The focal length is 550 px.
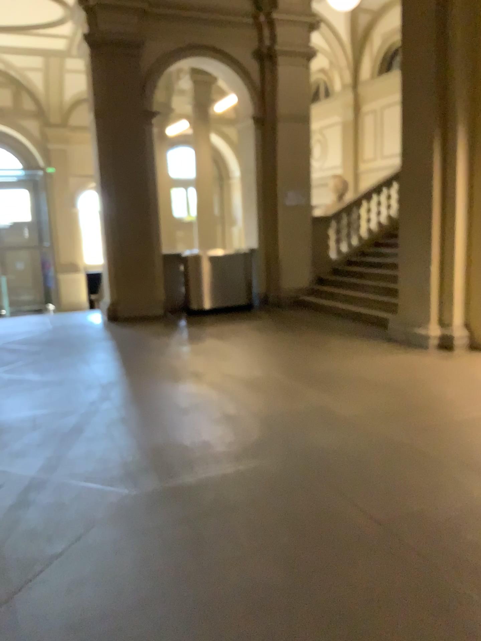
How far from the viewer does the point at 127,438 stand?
377 cm

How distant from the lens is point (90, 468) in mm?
3330

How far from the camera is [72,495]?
2994 millimetres

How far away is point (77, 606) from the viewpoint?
2.14 meters

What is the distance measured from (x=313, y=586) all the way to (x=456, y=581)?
58cm

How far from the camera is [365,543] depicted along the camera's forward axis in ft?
8.09

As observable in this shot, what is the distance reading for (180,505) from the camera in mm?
2850

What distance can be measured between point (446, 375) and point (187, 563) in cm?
332

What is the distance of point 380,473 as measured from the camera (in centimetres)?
313

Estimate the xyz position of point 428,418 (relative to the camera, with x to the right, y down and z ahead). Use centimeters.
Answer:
(134, 72, 394)

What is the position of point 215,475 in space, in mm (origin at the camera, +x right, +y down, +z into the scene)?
(-152, 916, 3188)

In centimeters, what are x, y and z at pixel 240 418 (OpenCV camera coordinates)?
(-1, 75, 410)

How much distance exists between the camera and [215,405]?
4.38 meters

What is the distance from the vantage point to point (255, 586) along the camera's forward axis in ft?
7.25

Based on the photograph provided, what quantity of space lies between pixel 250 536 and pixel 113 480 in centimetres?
99

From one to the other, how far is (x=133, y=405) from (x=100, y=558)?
204cm
